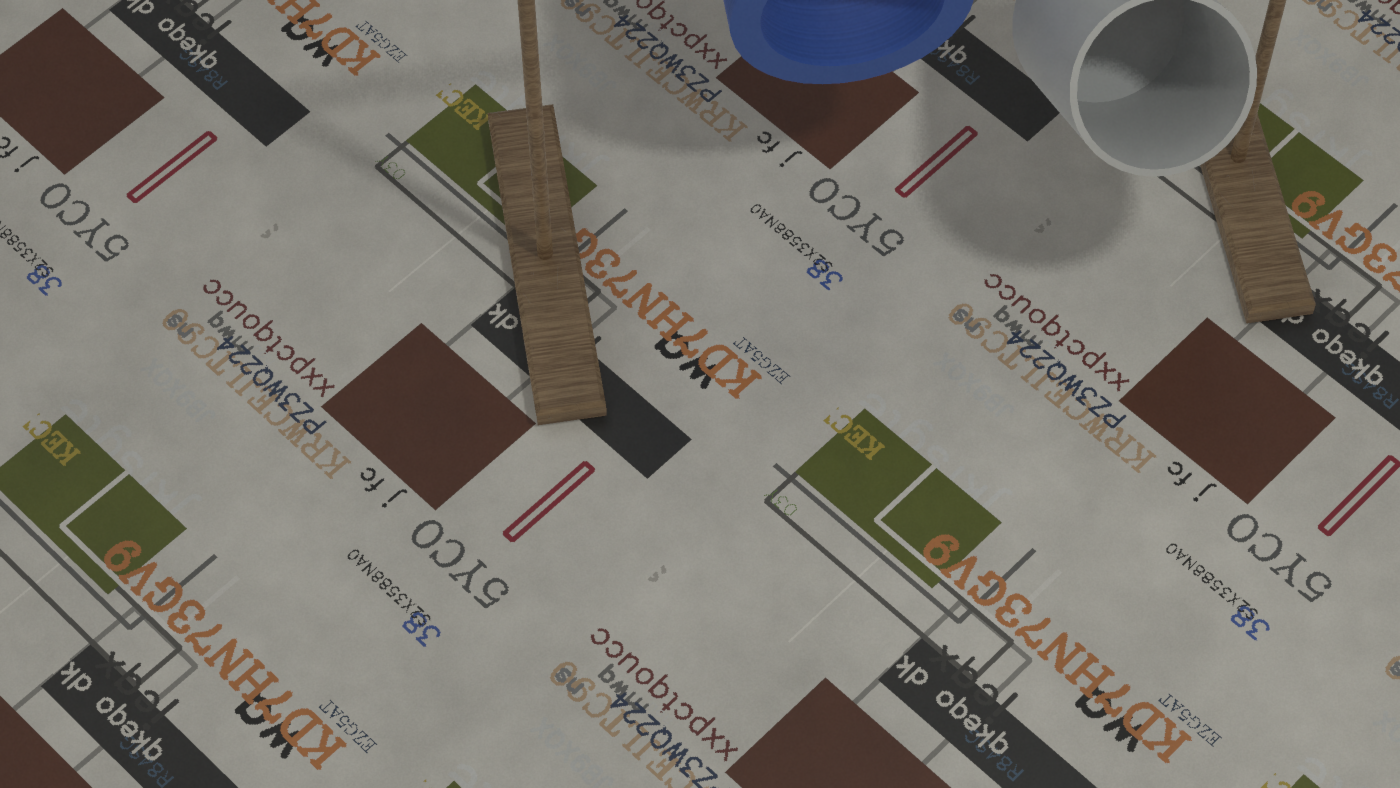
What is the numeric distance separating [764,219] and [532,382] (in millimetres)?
136

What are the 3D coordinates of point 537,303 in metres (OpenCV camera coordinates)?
(-0.071, -0.040, 1.432)

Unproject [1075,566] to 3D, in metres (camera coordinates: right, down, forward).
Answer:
(0.158, 0.073, 1.381)

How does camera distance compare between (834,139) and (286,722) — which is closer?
(286,722)

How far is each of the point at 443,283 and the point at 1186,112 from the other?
336 mm

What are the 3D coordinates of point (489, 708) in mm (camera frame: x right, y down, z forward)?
(-87, 129, 1348)

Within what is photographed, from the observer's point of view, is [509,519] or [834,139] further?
[834,139]

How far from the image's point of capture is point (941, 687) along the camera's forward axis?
4.440 ft

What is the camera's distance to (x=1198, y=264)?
1456mm

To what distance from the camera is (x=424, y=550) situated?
1.385 meters

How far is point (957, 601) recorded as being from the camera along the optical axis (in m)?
1.373

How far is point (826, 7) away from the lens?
1374 millimetres

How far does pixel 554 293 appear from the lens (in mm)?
1435

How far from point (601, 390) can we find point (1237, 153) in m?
0.306

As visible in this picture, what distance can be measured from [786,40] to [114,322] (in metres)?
0.326

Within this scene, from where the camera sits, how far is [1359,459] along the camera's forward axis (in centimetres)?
140.7

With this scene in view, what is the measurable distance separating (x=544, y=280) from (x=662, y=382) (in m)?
0.070

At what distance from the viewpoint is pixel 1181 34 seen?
1394 millimetres

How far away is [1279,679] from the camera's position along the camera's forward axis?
135.5cm

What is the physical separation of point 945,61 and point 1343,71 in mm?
183

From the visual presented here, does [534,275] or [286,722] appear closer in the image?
[286,722]
